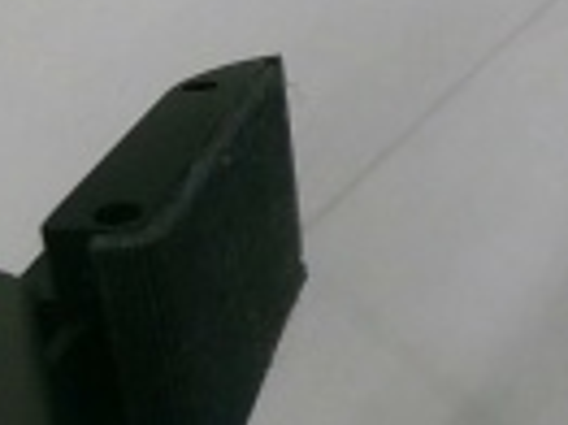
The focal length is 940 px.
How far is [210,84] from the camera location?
0.352ft

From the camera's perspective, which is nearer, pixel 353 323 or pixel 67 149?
pixel 353 323

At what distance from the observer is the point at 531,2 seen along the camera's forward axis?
0.613 ft

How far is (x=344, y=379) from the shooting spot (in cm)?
15.9

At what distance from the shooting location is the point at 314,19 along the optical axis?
198mm

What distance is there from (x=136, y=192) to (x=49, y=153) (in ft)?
0.38

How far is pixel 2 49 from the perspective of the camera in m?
0.21

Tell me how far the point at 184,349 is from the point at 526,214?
9.5 centimetres

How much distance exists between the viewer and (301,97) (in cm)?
18.9

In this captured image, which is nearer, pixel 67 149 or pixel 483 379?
pixel 483 379

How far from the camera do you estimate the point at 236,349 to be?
0.318 feet

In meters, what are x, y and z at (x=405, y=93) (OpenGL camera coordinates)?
(0.024, 0.023, -0.183)

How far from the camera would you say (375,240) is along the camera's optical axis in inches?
6.69

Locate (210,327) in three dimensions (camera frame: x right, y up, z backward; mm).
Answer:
(-6, -10, -90)

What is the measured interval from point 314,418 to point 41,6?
0.369 feet

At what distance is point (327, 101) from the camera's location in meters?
0.19

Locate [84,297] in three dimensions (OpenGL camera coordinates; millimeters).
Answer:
(-16, -7, -83)

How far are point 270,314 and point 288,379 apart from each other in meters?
0.06

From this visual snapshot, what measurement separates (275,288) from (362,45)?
95mm
